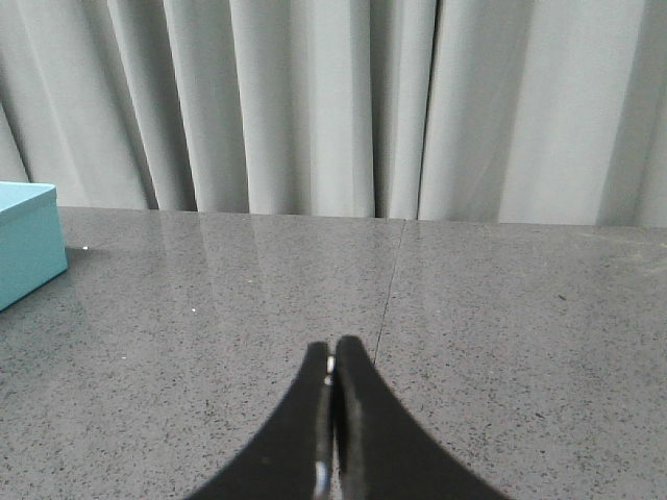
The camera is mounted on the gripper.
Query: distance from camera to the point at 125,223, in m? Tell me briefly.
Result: The depth of the point at 125,223 is 0.724 m.
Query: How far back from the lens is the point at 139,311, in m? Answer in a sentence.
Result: The image puts the point at 139,311 at a depth of 0.508 m.
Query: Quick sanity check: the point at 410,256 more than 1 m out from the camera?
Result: No
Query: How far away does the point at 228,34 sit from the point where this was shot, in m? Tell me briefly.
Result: The depth of the point at 228,34 is 0.695 m.
